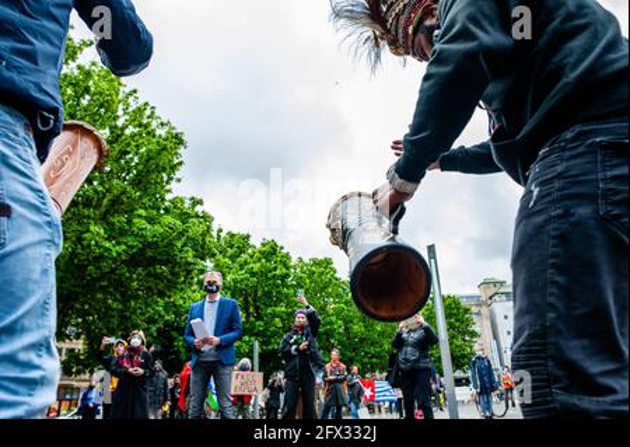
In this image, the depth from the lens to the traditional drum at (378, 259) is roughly 2.1 metres.
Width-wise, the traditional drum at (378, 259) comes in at 0.2 metres.
